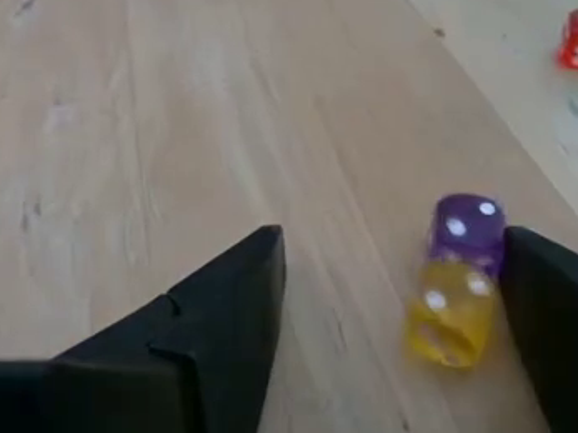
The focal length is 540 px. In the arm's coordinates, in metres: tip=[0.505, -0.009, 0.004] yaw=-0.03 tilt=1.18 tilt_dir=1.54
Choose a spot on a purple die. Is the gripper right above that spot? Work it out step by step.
Purple die: pixel (472, 215)
Going straight down, the gripper lands at: (389, 251)
Gap right in the image ≈ 0.015 m
Gap up in the image ≈ 0.001 m
Image right, in the arm's axes = (cos(yaw), sin(yaw)) = (cos(-0.03), sin(-0.03)) = (1.000, -0.030)
Image up, in the arm's axes = (-sin(yaw), cos(yaw)) = (0.030, 1.000)
Move = gap right * image right + gap up * image up = 0.015 * (1.000, -0.030) + 0.001 * (0.030, 1.000) = (0.015, 0.001) m
Goal = tip + move = (0.505, -0.009) + (0.015, 0.001) = (0.520, -0.008) m
Distance to move = sqrt(0.015^2 + 0.001^2) = 0.015 m
Lined up (within 0.02 m)? 0.015 < 0.02, so yes
